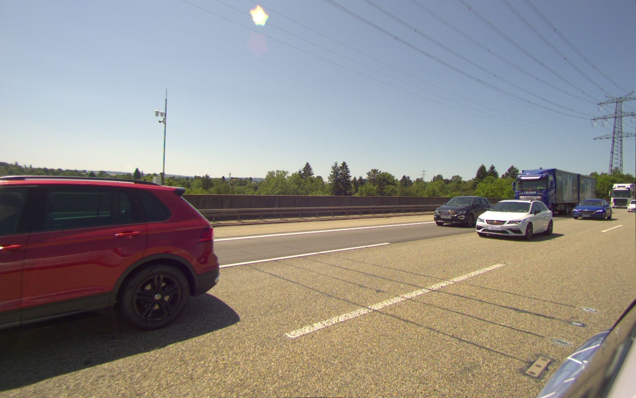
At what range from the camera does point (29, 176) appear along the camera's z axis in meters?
3.22

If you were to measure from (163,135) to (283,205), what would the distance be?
763 centimetres

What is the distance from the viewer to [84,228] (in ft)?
10.5

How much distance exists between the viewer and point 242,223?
16.2 meters

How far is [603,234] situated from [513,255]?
8208 mm

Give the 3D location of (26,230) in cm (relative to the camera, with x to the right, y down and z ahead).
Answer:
(-269, 32, 308)

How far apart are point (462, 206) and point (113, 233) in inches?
640

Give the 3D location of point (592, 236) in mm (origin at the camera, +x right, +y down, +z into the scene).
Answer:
(10613, 1533, 12530)

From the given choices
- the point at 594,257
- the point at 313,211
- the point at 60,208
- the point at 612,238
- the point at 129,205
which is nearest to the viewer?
the point at 60,208

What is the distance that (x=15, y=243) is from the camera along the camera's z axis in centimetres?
289

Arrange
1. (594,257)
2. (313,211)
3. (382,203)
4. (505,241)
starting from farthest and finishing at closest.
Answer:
(382,203) > (313,211) > (505,241) > (594,257)

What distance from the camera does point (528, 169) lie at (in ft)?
94.4

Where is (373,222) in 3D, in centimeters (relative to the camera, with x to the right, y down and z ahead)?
(339, 147, 1882)

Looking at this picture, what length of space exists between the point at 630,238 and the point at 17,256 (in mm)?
16986

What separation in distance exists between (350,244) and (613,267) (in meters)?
5.99

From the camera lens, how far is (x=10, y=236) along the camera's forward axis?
2907 millimetres

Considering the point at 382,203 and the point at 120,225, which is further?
the point at 382,203

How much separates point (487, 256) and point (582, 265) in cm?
184

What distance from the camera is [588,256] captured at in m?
8.26

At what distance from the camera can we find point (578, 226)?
16629 mm

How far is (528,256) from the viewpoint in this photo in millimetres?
8351

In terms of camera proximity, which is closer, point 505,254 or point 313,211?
point 505,254

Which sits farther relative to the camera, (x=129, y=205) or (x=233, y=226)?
(x=233, y=226)
